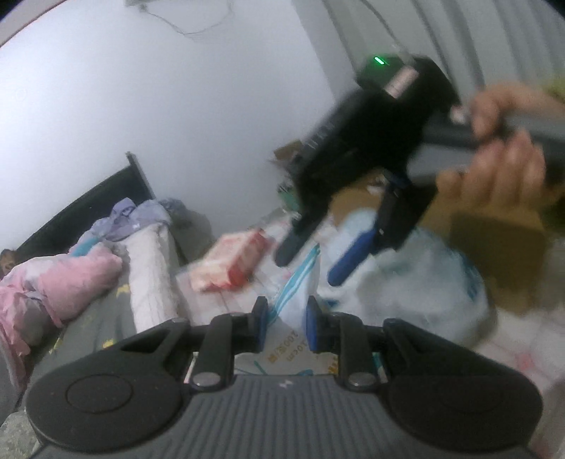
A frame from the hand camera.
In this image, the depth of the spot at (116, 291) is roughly 65.5 cm.
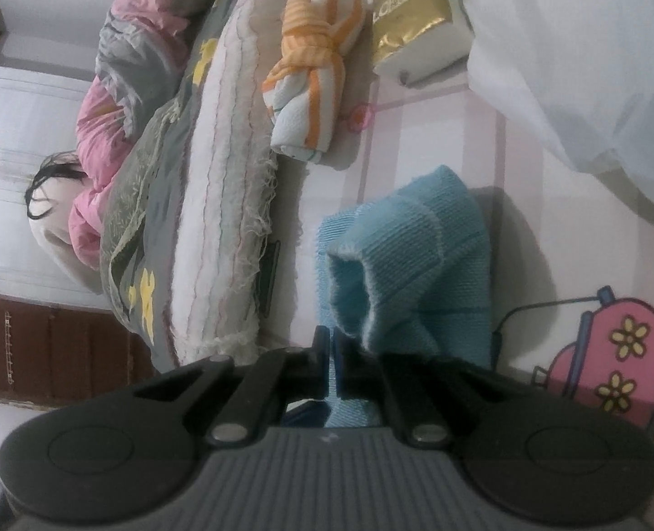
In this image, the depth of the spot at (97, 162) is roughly 74.9 cm.
